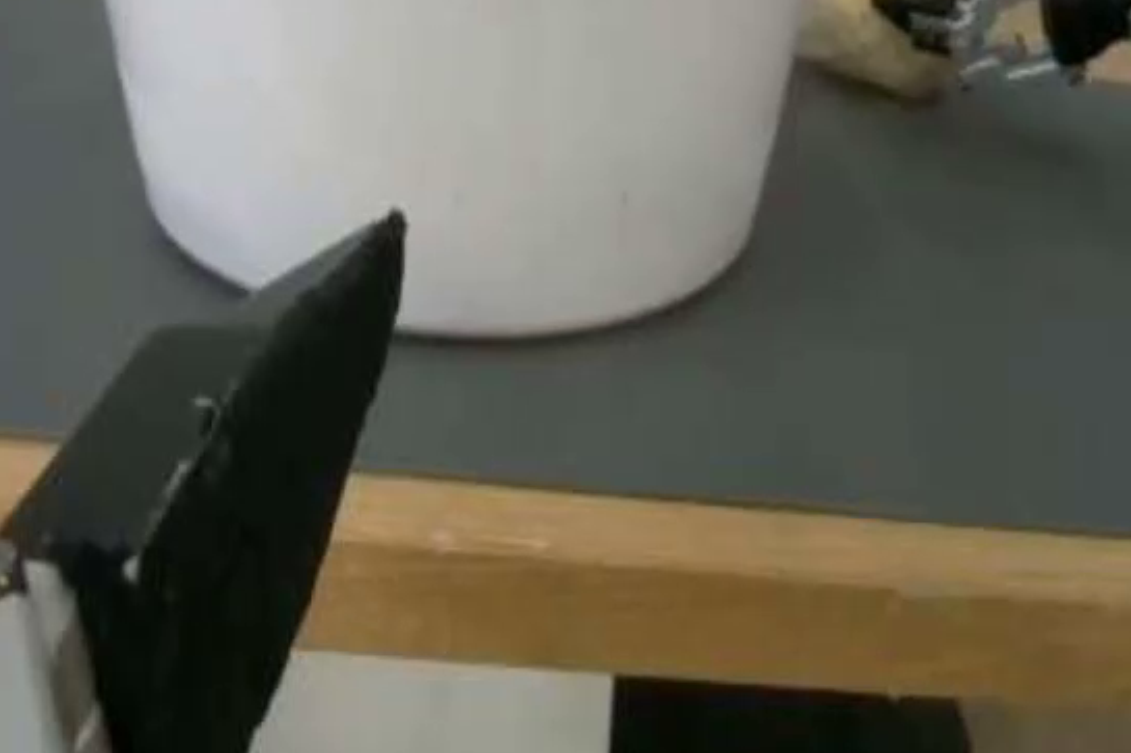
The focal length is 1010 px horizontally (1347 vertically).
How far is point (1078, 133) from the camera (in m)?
0.50
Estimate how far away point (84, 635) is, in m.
0.08
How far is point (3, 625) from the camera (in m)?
0.07
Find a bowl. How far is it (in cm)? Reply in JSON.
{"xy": [438, 46], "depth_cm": 22.7}
